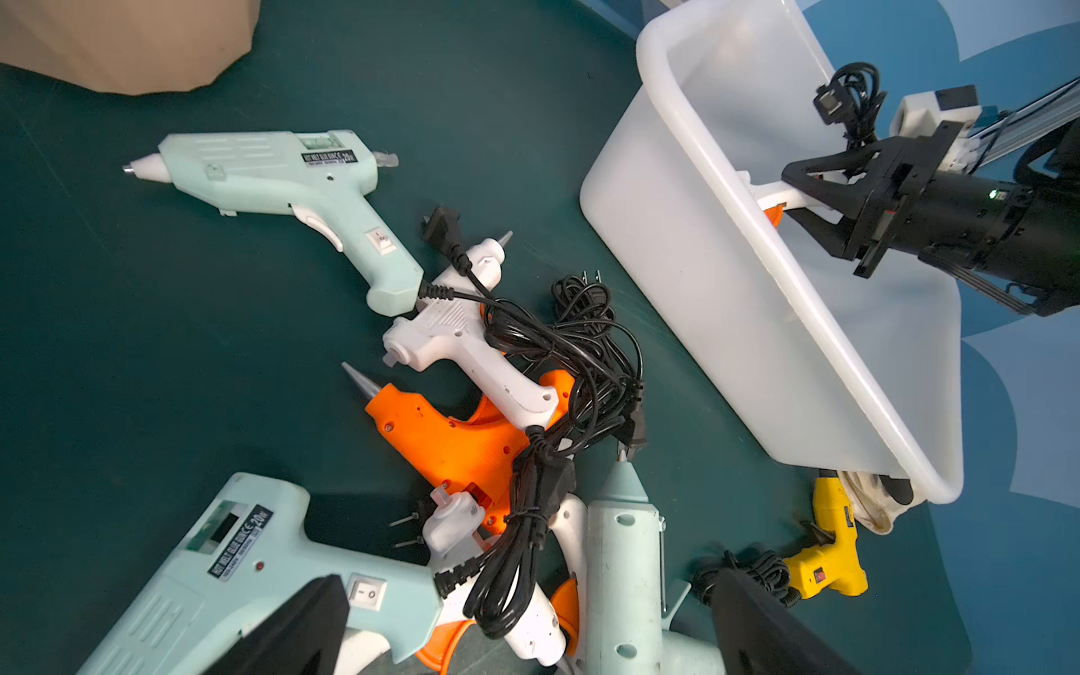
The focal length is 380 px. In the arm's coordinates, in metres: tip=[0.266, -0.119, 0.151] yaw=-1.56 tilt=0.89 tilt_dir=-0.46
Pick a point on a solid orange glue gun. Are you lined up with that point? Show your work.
Solid orange glue gun: pixel (463, 453)
Where the gripper would land, going straight down: (425, 535)
Gap right in the image ≈ 0.018 m
Gap up in the image ≈ 0.038 m
Image right, in the arm's axes = (cos(yaw), sin(yaw)) = (cos(-1.56), sin(-1.56)) = (0.011, -1.000)
Image up, in the arm's axes = (-sin(yaw), cos(yaw)) = (1.000, 0.011)
Move = gap right × image right + gap up × image up = 0.018 × (0.011, -1.000) + 0.038 × (1.000, 0.011) = (0.038, -0.018) m
Goal = tip + move = (0.266, -0.119) + (0.038, -0.018) = (0.304, -0.137) m
Distance to move = √(0.038² + (-0.018)²) = 0.042 m
Lined up (within 0.02 m)? 0.042 ≥ 0.02, so no
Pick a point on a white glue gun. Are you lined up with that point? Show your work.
White glue gun: pixel (444, 333)
Where the gripper would land, going straight down: (425, 535)
Gap right in the image ≈ 0.002 m
Gap up in the image ≈ 0.098 m
Image right, in the arm's axes = (cos(yaw), sin(yaw)) = (cos(-1.56), sin(-1.56)) = (0.011, -1.000)
Image up, in the arm's axes = (-sin(yaw), cos(yaw)) = (1.000, 0.011)
Move = gap right × image right + gap up × image up = 0.002 × (0.011, -1.000) + 0.098 × (1.000, 0.011) = (0.098, -0.001) m
Goal = tip + move = (0.266, -0.119) + (0.098, -0.001) = (0.364, -0.120) m
Distance to move = √(0.098² + (-0.001)²) = 0.098 m
Lined up (within 0.02 m)? 0.098 ≥ 0.02, so no
